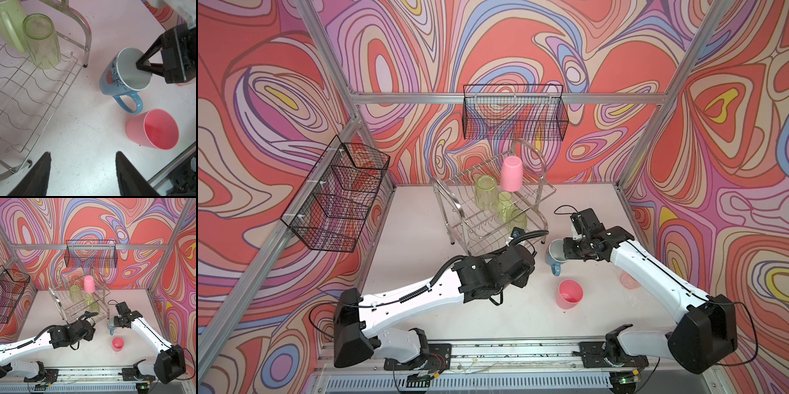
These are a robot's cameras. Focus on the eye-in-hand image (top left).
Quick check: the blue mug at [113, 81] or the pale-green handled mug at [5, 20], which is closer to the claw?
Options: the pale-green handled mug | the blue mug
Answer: the blue mug
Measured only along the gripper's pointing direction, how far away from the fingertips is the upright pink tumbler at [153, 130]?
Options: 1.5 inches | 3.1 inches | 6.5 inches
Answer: 6.5 inches
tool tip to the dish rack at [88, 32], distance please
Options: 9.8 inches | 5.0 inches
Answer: 9.8 inches
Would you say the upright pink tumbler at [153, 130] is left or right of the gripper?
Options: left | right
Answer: right
